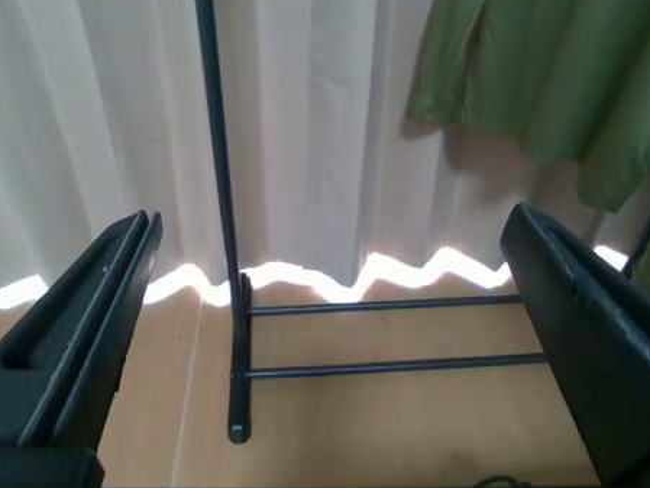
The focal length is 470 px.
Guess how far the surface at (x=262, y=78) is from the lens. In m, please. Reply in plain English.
The distance from the camera to the surface at (x=262, y=78) is 0.843 m.

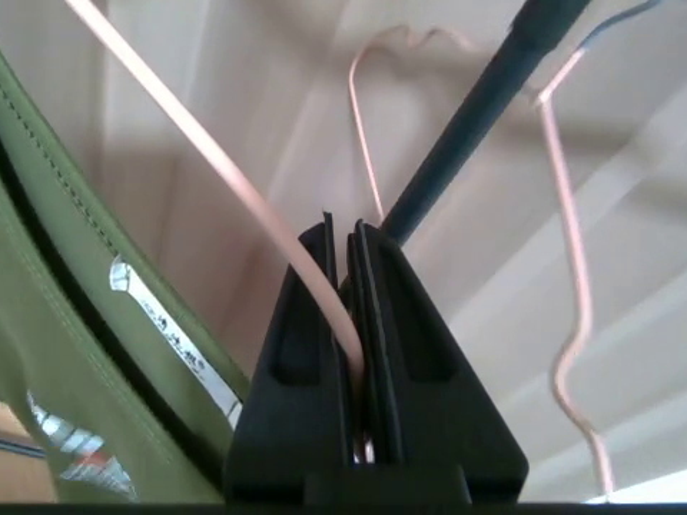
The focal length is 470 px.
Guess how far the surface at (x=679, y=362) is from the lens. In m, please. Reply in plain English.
The distance from the camera to the surface at (x=679, y=362) is 0.689 m.

